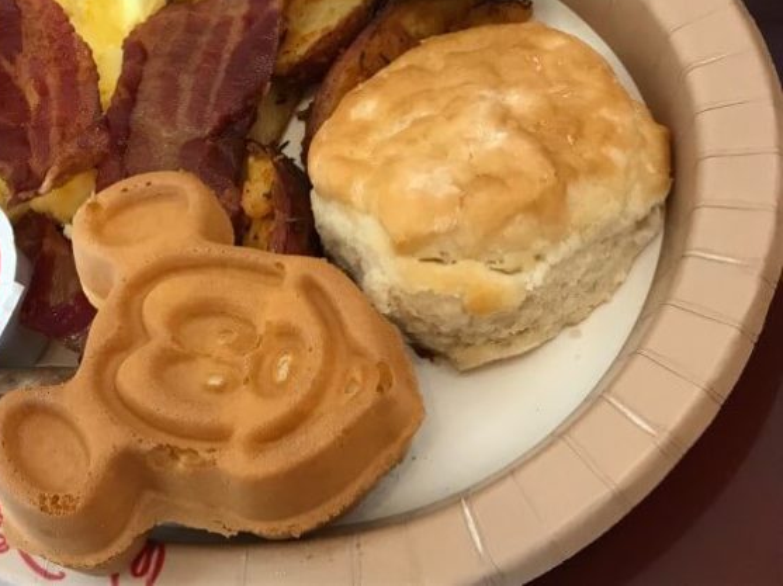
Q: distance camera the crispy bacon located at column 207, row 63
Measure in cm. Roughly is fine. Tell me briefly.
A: Looks like 45 cm.
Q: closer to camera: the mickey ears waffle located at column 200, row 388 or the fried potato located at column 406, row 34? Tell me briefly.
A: Going with the mickey ears waffle.
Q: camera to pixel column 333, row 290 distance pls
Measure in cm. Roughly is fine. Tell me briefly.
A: Somewhere near 37 cm.
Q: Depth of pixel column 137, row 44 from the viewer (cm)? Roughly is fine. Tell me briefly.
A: Maybe 45 cm.
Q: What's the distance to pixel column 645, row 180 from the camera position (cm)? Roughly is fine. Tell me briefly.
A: Estimated at 41 cm.
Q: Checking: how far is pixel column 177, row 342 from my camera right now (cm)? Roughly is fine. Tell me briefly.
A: Approximately 37 cm.
